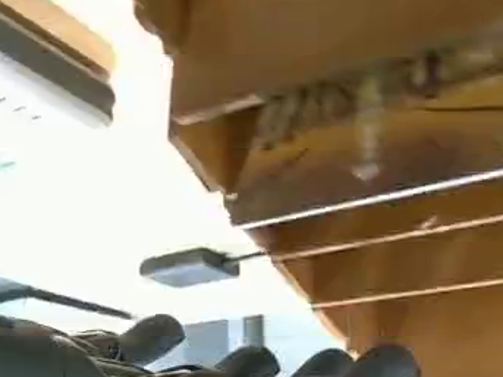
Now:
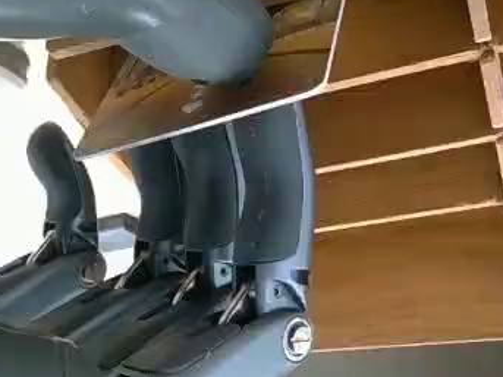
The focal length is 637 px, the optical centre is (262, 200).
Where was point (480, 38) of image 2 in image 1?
out of view
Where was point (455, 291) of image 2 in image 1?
out of view
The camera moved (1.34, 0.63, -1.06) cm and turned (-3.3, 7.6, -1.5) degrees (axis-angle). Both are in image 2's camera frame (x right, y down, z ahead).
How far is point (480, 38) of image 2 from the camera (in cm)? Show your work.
In image 1: out of view, so can't triangulate
Depth: about 14.1 cm
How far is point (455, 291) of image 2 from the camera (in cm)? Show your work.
In image 1: out of view, so can't triangulate
Depth: about 22.7 cm
